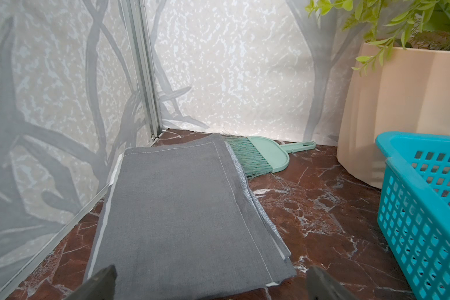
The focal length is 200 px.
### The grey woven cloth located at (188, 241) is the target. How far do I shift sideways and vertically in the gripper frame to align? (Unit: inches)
It's 1.0in left and 3.4in down in the gripper's frame.

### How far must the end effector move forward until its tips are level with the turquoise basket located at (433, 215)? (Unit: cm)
4.8cm ahead.

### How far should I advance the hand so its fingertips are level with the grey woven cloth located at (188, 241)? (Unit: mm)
About 102mm.

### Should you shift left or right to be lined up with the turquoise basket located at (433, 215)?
My answer: right.

